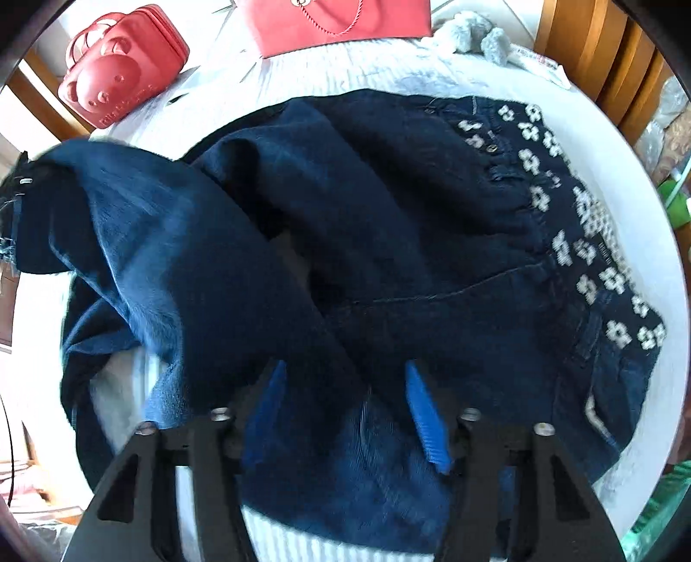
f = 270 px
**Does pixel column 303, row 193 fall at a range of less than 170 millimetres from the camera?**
Yes

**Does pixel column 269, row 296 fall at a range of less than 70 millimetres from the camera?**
No

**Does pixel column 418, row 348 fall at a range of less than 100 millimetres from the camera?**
No

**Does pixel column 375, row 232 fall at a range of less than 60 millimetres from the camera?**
No

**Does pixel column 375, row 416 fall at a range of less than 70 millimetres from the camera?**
No

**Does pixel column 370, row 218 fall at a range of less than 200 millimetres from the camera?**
Yes

